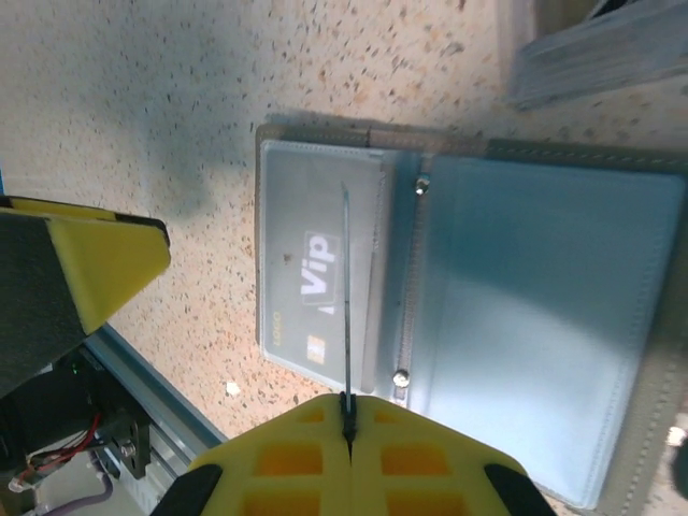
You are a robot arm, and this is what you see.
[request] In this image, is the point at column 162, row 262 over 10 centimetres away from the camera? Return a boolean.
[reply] true
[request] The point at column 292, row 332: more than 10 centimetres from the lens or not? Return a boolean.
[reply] true
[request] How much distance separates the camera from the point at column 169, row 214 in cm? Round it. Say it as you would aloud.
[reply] twenty-five centimetres
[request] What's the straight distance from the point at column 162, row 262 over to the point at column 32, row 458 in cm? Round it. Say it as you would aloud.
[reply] thirty-two centimetres
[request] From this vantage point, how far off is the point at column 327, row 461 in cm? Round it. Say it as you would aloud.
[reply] six centimetres
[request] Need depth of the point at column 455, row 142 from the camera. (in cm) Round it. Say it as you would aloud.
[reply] thirteen centimetres
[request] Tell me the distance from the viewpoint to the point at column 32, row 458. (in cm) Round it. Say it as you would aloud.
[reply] thirty-five centimetres
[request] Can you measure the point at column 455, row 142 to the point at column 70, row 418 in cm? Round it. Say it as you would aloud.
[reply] forty centimetres
